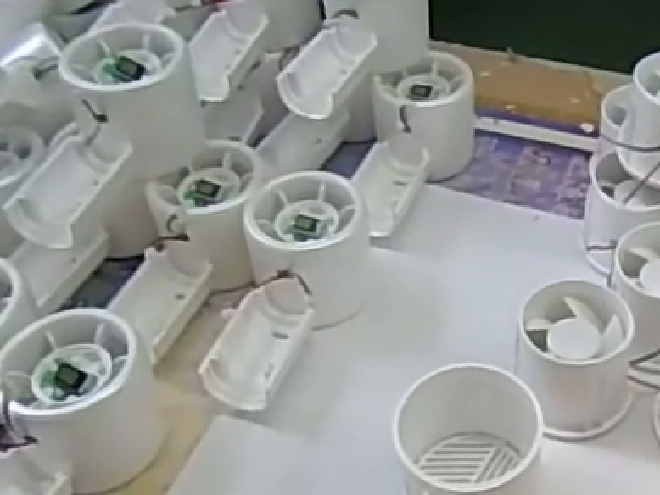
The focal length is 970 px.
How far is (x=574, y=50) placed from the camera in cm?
70.8

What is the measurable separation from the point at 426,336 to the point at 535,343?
0.064 metres

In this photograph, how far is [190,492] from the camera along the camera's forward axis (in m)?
0.442

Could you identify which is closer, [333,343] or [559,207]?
[333,343]

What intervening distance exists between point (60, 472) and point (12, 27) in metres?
0.298

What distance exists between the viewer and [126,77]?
48.9 centimetres

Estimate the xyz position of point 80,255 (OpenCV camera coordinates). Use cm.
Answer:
(-12.2, 0.3, 52.8)

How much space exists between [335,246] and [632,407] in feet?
0.535

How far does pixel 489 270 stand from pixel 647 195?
0.091 meters

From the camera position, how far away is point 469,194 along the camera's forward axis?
0.560 meters

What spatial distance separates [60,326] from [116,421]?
49 mm

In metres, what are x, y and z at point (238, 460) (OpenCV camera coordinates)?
(-0.037, 0.092, 0.447)

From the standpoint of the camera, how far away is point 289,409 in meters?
0.463

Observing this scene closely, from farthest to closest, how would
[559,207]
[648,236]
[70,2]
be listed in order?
1. [70,2]
2. [559,207]
3. [648,236]

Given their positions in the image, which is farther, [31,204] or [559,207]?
[559,207]

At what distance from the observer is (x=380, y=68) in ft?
1.815

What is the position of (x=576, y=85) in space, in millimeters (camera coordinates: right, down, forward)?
(163, -108, 625)

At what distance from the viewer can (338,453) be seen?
17.43 inches

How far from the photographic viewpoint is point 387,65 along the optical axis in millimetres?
555

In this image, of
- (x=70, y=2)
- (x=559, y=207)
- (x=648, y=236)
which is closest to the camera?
(x=648, y=236)

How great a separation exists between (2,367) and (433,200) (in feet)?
0.776

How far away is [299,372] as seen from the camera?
1.565 ft

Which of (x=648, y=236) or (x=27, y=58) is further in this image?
(x=27, y=58)
